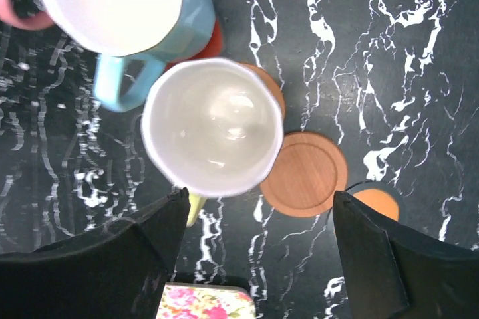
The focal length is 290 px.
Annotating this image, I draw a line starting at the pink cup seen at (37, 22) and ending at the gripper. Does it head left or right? right
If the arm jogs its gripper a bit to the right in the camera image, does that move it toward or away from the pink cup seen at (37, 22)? away from
